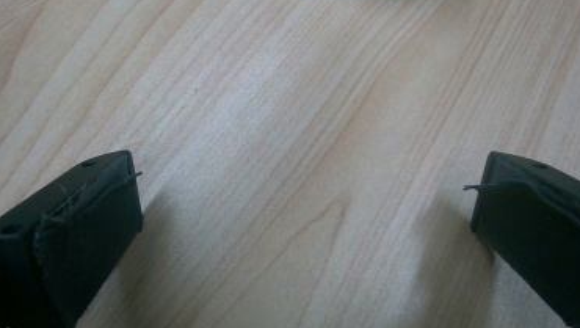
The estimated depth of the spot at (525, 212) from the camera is 7.0 cm.
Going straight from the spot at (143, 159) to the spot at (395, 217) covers 7.7 cm.
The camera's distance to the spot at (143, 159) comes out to 10.2 cm.
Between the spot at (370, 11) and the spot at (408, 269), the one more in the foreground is the spot at (408, 269).
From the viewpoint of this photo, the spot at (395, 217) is 9.9 cm away.
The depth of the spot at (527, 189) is 7.0 cm.
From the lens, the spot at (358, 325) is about 8.7 cm away.
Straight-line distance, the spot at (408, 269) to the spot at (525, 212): 3.3 cm.
